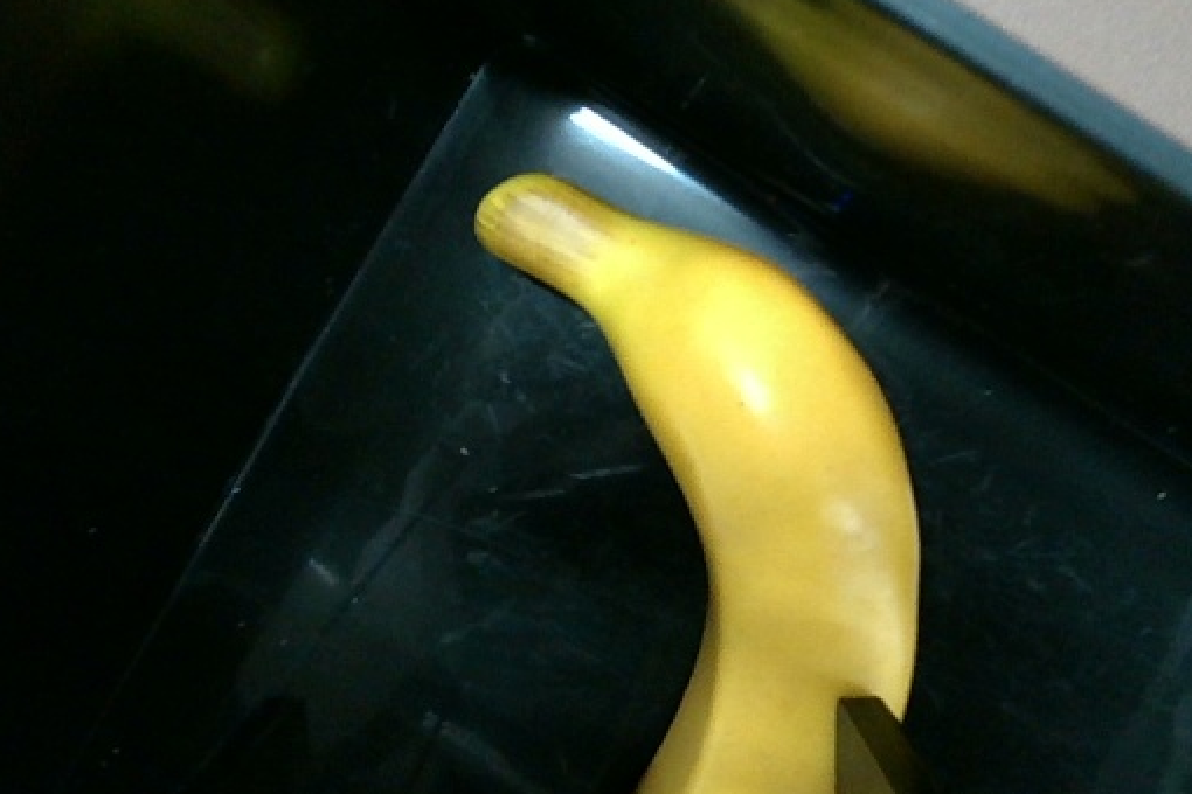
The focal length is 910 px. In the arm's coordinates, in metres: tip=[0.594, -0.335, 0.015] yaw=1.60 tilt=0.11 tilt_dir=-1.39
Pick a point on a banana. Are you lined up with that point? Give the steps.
Banana: pixel (781, 479)
Where the gripper would land: (597, 665)
Gap right in the image ~ 0.035 m
Gap up in the image ~ 0.046 m
Image right, in the arm's axes = (cos(yaw), sin(yaw)) = (cos(1.60), sin(1.60)) = (-0.029, 1.000)
Image up, in the arm's axes = (-sin(yaw), cos(yaw)) = (-1.000, -0.029)
Move = gap right * image right + gap up * image up = 0.035 * (-0.029, 1.000) + 0.046 * (-1.000, -0.029) = (-0.047, 0.034) m
New position = tip + move = (0.594, -0.335) + (-0.047, 0.034) = (0.547, -0.301) m
Distance to move = sqrt((-0.047)**2 + 0.034**2) = 0.058 m
Lined up (within 0.02 m)? 0.058 >= 0.02, so no
